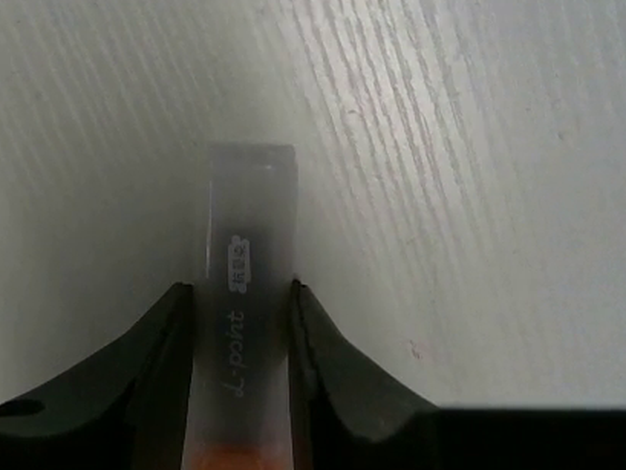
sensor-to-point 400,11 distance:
5.5 inches
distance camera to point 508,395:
6.3 inches
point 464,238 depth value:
5.9 inches
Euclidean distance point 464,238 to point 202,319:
2.6 inches
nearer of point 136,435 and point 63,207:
point 136,435
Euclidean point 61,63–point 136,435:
3.8 inches
